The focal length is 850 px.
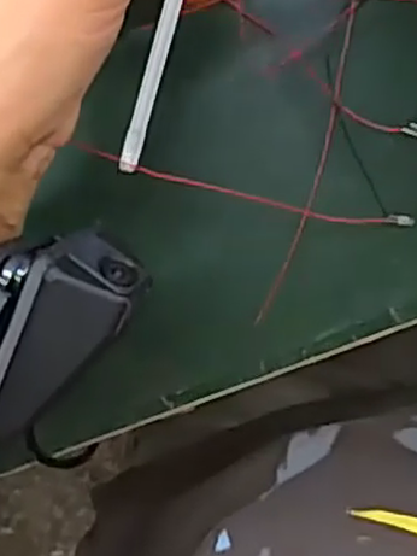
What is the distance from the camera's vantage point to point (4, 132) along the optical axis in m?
0.21

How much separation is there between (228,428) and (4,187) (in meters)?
0.26

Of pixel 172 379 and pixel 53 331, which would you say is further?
pixel 172 379

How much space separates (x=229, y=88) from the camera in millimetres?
309

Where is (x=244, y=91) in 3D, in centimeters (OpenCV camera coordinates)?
(1.3, -6.9, 30.8)

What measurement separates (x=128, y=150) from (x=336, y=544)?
0.475 ft

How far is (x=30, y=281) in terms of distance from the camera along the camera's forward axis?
23.4 cm

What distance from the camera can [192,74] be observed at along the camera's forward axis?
30.9 cm

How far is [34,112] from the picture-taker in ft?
0.70

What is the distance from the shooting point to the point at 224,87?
0.31 meters

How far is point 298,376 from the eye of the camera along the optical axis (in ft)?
1.55

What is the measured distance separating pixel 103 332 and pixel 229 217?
95mm

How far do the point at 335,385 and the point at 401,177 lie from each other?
18.8 centimetres

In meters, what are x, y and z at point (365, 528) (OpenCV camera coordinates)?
(0.051, 0.082, 0.299)

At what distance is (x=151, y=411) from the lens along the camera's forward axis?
1.058 feet

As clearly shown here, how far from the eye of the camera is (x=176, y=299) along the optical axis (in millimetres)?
323

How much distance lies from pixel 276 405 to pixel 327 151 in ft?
0.61

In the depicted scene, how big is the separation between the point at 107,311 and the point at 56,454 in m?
0.11

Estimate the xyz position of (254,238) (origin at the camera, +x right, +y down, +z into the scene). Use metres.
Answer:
(0.017, -0.015, 0.317)

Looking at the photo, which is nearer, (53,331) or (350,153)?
(53,331)
